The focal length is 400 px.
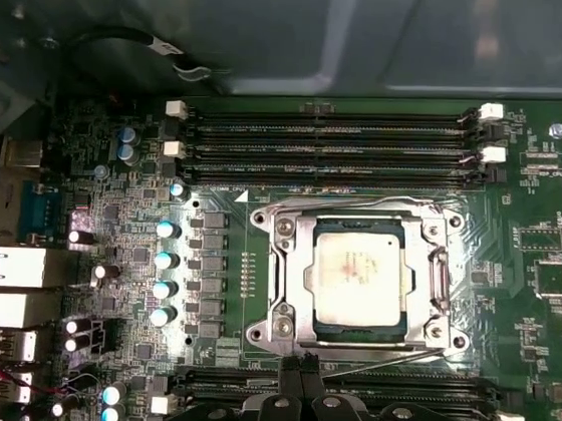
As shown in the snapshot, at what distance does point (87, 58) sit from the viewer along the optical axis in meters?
0.160

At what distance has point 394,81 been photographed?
0.191 meters

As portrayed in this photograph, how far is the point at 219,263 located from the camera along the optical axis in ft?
0.612

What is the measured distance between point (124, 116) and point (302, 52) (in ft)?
0.323

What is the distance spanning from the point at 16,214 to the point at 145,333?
83 millimetres

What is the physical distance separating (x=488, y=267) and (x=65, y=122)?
22.5 cm

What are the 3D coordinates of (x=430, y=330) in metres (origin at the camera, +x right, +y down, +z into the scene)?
(0.067, 0.054, 0.181)

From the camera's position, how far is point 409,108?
0.200m

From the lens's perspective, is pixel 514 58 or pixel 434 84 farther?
pixel 434 84

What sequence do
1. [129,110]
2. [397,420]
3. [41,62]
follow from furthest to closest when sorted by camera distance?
[129,110], [41,62], [397,420]

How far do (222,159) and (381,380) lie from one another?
12.8cm

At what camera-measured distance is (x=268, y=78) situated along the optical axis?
19.9 cm

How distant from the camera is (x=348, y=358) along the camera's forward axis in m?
0.185

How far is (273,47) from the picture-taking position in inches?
6.67

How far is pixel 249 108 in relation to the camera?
0.666ft

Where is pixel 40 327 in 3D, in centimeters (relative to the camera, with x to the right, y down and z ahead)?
(-11.1, 5.4, 17.9)

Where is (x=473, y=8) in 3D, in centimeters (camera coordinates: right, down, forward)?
(6.5, -6.9, 13.5)

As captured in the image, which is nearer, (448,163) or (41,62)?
(41,62)

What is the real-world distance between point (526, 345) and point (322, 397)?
0.128 m

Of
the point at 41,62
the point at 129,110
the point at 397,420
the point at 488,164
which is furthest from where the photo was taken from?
the point at 129,110

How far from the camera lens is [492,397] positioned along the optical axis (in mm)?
170

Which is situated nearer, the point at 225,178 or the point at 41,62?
the point at 41,62

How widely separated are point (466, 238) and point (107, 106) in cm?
19.3
